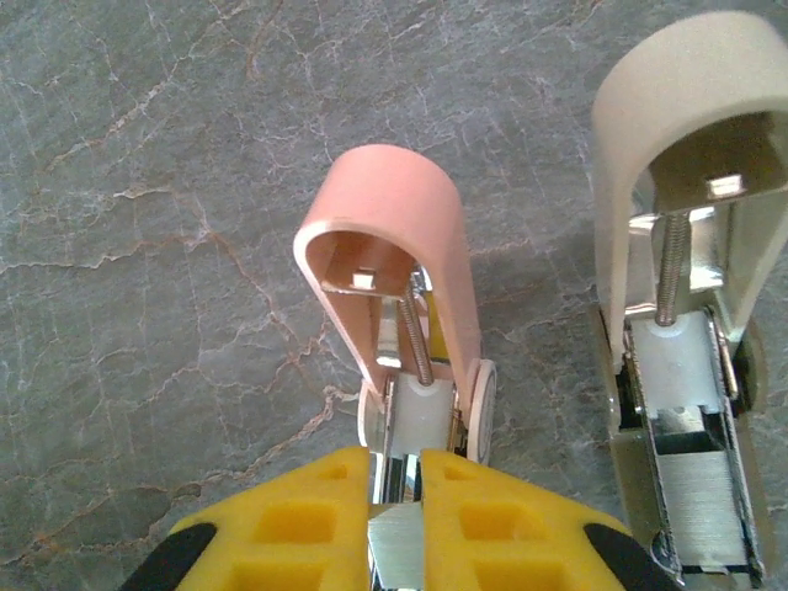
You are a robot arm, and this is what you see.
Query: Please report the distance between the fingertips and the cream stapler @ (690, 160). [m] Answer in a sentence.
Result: It measures 0.071 m.
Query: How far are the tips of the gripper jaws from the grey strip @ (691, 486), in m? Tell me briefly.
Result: 0.057 m, roughly.
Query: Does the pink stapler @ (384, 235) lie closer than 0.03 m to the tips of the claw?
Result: No.
